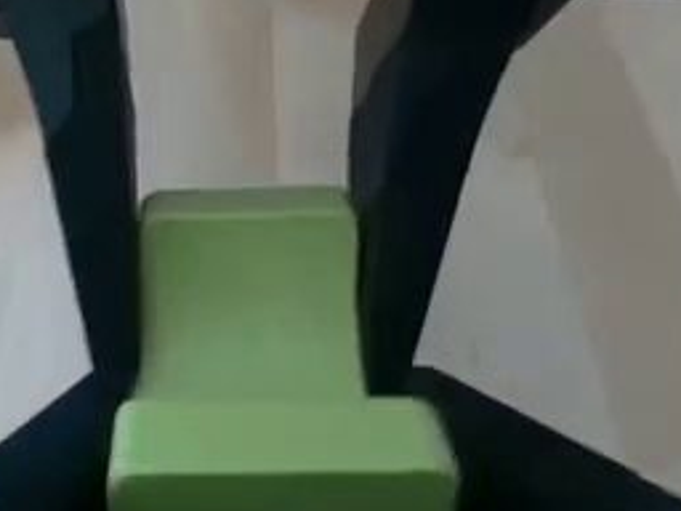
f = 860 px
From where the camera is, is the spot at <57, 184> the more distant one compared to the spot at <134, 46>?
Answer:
no
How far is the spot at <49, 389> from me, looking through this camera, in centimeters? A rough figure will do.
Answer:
It's 25 centimeters away.
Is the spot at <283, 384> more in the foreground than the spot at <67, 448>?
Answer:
no
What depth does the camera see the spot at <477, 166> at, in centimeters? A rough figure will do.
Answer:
About 33 centimeters.
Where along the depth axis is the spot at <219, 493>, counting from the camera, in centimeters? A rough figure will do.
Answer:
About 7 centimeters from the camera.
